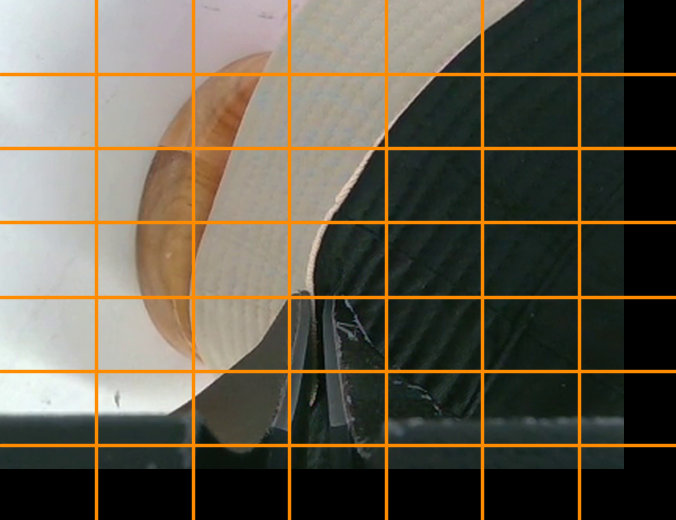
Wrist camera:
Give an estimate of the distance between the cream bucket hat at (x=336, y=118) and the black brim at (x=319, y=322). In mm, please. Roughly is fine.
56
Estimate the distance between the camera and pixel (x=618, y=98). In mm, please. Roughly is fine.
145
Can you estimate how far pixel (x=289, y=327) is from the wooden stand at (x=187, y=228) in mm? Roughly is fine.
121
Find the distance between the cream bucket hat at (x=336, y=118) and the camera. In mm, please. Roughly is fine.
157
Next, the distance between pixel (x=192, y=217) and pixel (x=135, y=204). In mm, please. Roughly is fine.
26
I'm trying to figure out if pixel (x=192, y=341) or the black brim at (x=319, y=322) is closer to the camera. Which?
black brim at (x=319, y=322)
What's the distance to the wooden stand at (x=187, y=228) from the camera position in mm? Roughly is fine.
228
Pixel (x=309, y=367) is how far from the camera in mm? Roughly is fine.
101
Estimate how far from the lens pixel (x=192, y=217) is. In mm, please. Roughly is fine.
227
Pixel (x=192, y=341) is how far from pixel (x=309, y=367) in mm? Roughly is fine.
159
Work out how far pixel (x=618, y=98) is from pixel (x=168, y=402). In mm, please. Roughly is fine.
220
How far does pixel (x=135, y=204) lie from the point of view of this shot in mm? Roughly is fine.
237
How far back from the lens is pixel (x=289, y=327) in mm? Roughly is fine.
116
